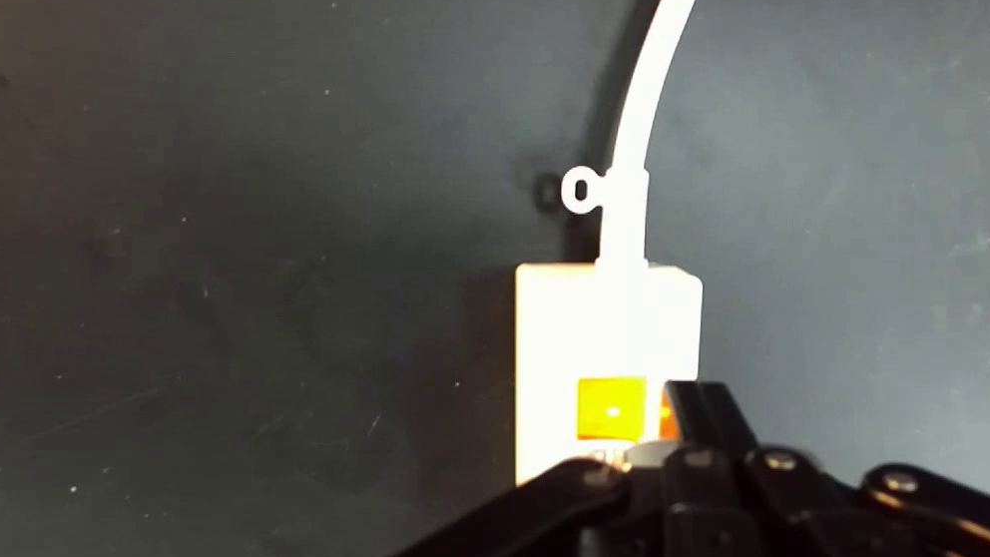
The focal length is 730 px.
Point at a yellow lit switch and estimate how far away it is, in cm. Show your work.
Position in the image: (612, 408)
Endpoints: (577, 408), (645, 409)
Size in the image = sqrt((645 - 577)^2 + (409 - 408)^2) = 68 px
True size: about 1.9 cm
Depth = focal length * true size / size in the image = 730 * 1.9 / 68 = 20.4 cm
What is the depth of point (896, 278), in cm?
26.5
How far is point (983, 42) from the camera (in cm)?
24.9
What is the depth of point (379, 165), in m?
0.224
